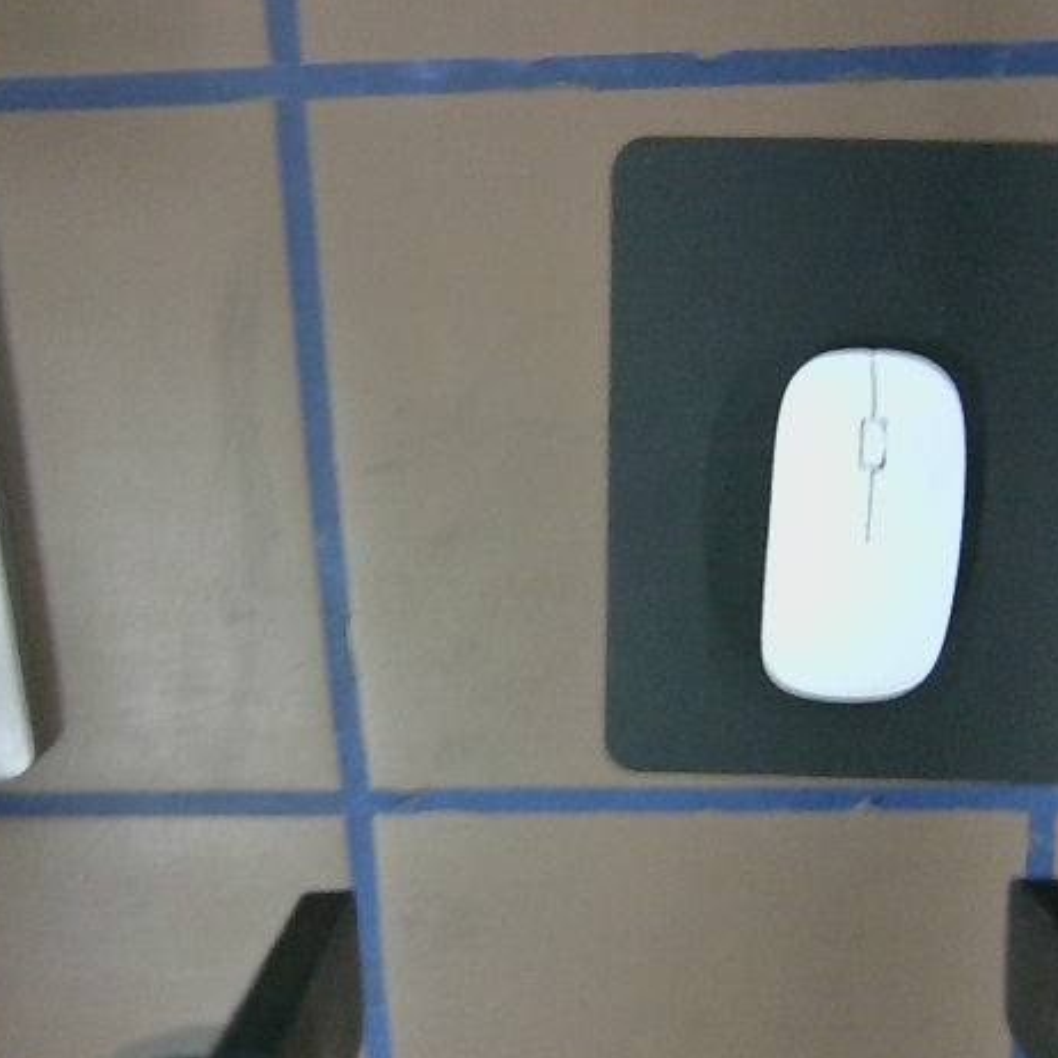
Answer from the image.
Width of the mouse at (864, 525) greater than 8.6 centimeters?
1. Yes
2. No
2
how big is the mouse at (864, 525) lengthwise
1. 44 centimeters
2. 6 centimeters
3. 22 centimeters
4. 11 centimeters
4
